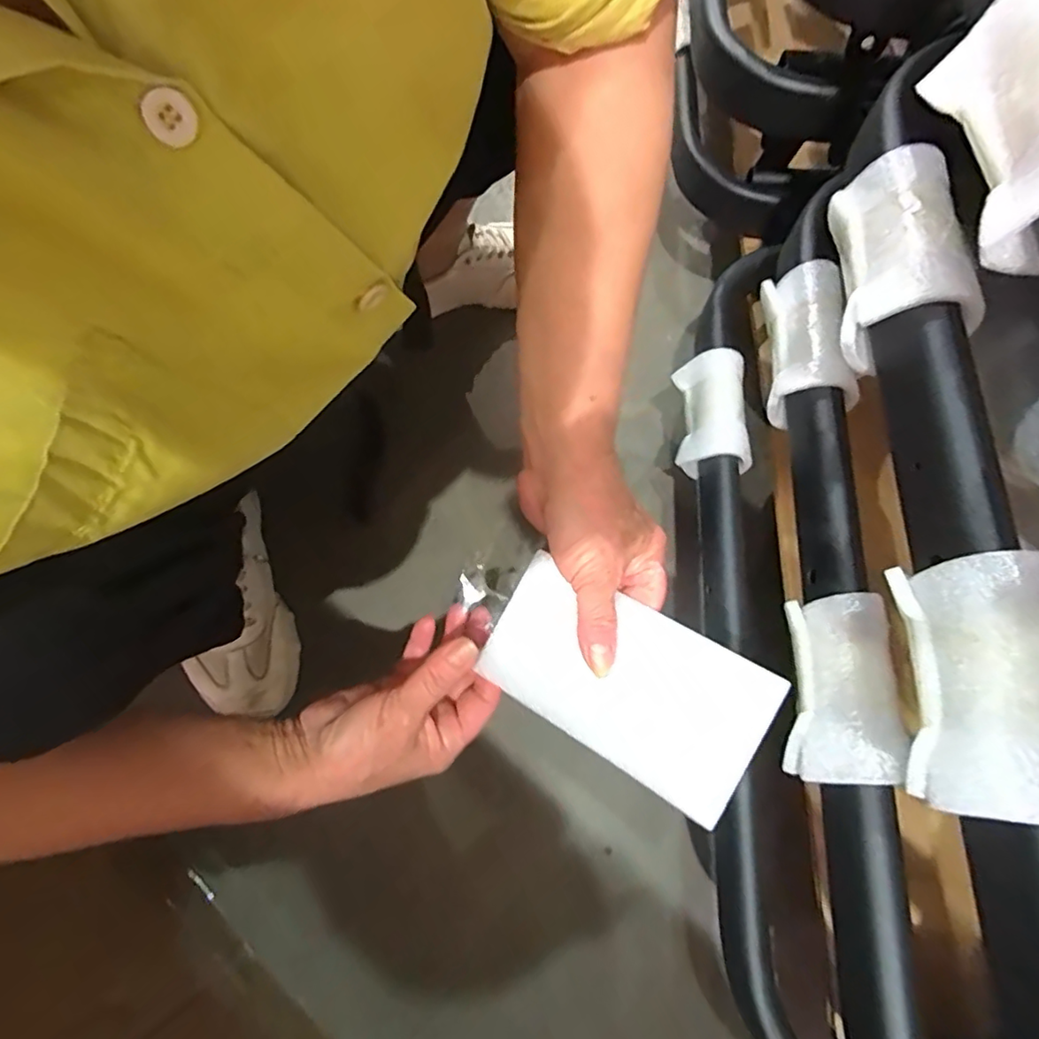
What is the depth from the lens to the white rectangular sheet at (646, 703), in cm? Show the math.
Opposite edges: (498, 613), (756, 753)
Real size across the view ≈ 15.4 cm
Size in the image = √((756 − 498)² + (753 − 613)²) = 294 px
Focal length ≈ 580 px
Depth = focal length × real size ÷ size in the image = 580 × 15.4 ÷ 294 = 30.4 cm
